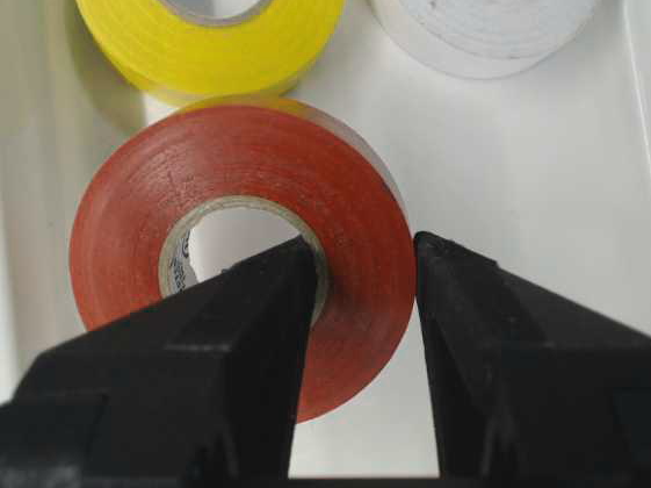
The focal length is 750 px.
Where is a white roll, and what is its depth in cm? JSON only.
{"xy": [465, 27], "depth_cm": 22.1}
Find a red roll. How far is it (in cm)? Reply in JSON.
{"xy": [280, 152], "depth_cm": 15.1}
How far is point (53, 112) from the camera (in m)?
0.211
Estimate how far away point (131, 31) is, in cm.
19.6
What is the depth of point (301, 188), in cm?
15.3
